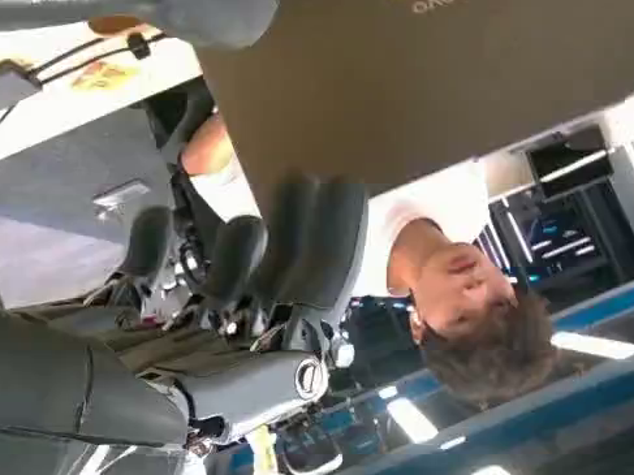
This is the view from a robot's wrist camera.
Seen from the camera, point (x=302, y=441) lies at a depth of 2165 mm.
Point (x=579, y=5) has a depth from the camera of 392 mm.
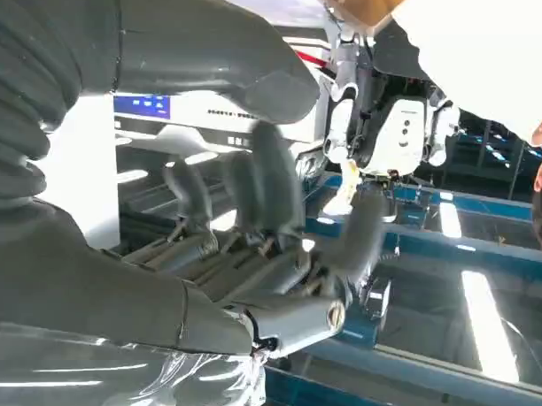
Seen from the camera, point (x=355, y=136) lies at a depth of 1828 mm.
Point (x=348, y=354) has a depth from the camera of 2339 mm.
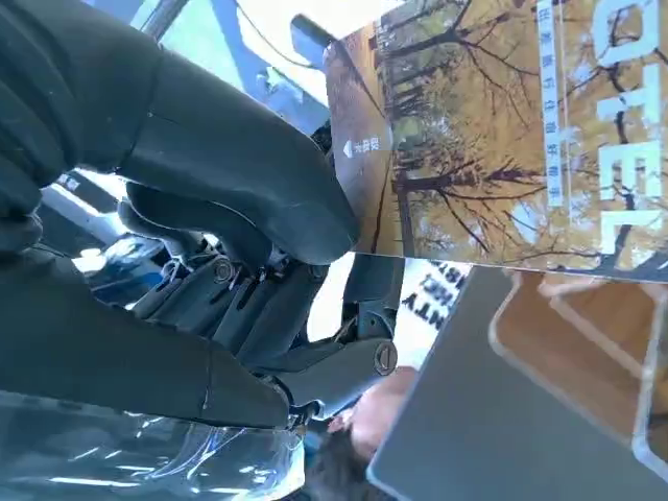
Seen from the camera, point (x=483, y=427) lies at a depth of 298 mm.
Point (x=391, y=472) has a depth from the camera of 275 mm.
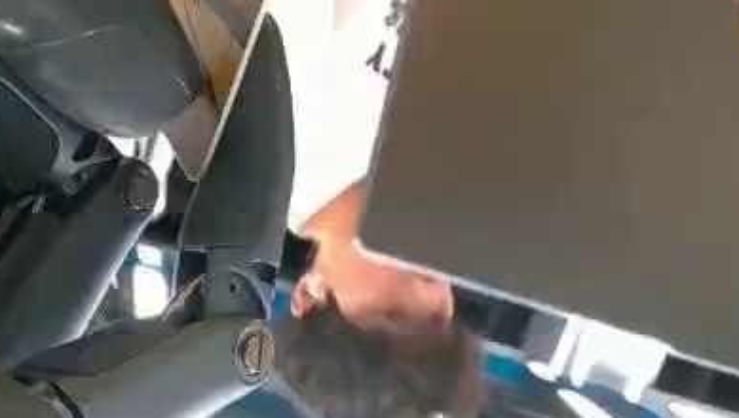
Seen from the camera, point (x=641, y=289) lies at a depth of 351 mm.
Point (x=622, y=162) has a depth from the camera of 354 mm.
